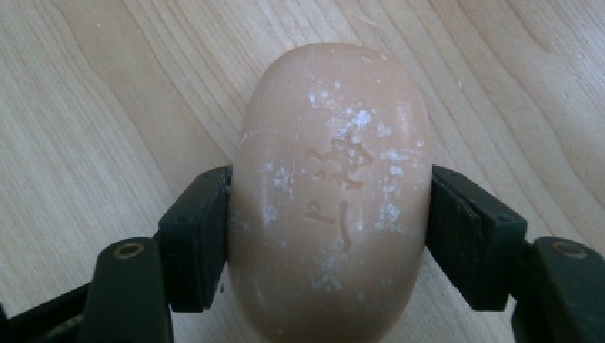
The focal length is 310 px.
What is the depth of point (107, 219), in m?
0.11
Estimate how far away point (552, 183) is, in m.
0.11
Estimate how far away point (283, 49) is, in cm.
11.2
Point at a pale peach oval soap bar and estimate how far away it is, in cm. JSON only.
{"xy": [330, 182], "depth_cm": 7.2}
